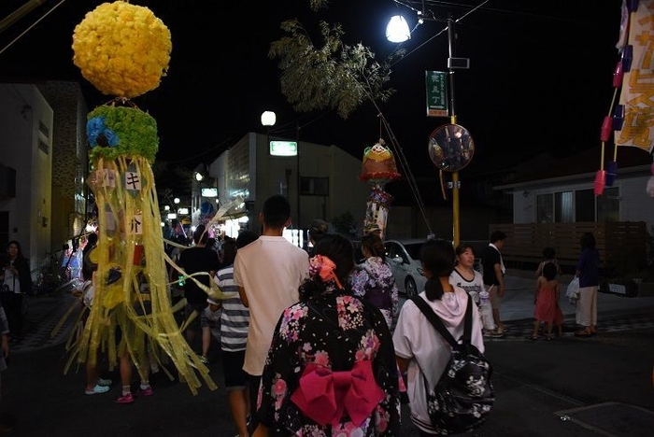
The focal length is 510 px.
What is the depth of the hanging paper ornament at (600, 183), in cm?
471.1
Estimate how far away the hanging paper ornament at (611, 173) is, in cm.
466.8
